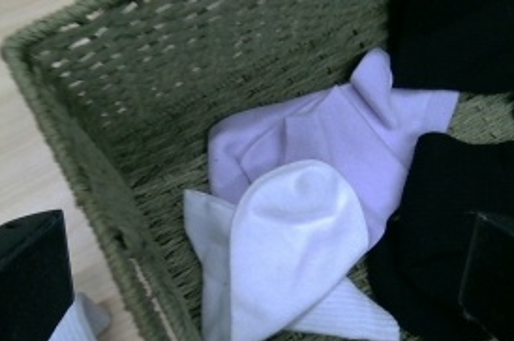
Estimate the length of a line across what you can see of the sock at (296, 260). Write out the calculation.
True span: about 9.6 cm
Endpoints: (203, 275), (366, 249)
Apparent span = sqrt((366 - 203)^2 + (275 - 249)^2) = 165 px
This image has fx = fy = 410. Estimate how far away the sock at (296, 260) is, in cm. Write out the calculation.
Depth = focal length * true span / apparent span = 410 * 9.6 / 165 = 23.9 cm
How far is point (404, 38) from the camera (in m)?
0.262
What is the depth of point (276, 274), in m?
0.222
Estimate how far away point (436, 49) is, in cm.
26.5
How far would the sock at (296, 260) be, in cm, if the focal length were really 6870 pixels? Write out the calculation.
Depth = focal length * true span / apparent span = 6870 * 9.6 / 165 = 399.7 cm
